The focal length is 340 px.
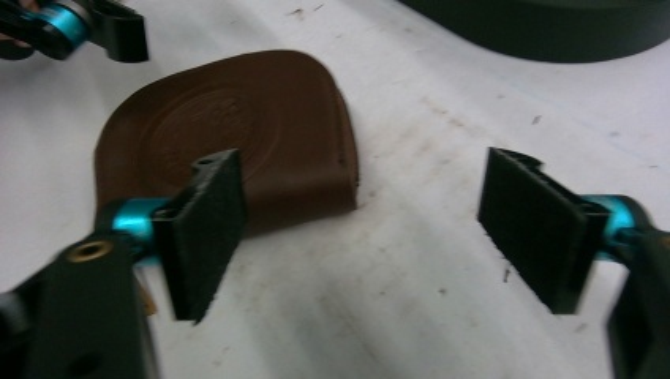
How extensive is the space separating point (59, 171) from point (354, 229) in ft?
0.52

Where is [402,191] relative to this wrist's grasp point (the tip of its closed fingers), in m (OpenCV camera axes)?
(0.020, -0.005, 0.033)

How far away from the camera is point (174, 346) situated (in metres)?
0.12

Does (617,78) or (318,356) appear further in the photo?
(617,78)

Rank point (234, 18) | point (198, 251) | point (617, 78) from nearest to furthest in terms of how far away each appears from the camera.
point (198, 251)
point (617, 78)
point (234, 18)

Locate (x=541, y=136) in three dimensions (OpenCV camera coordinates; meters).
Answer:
(0.092, -0.023, 0.152)

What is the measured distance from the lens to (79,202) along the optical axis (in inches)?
6.46

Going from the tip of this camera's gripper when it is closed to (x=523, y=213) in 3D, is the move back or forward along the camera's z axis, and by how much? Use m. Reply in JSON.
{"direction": "back", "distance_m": 0.030}

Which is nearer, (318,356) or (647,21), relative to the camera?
(318,356)

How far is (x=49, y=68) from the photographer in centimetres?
22.5

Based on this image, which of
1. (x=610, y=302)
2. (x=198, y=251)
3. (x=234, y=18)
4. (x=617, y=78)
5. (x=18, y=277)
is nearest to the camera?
(x=198, y=251)

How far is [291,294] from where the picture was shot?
12.9cm

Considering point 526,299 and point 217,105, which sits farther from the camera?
point 217,105

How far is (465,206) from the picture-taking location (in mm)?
139

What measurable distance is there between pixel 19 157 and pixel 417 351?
0.22m

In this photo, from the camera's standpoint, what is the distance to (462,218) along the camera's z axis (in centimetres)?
13.6

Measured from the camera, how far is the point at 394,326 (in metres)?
0.12

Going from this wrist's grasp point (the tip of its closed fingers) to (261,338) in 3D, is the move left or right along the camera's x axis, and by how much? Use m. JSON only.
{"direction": "left", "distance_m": 0.035}

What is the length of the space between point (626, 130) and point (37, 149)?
0.29m

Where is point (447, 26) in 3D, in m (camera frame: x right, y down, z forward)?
(0.064, -0.093, 0.194)

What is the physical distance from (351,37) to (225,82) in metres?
0.09

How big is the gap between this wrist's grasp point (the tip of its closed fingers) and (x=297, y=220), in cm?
3.1

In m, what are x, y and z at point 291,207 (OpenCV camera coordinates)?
(-0.016, 0.007, 0.126)

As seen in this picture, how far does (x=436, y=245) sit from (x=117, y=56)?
0.15 meters

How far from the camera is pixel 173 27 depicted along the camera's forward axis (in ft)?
0.77

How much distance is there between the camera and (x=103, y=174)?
5.41 inches

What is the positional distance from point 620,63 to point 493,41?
61 mm
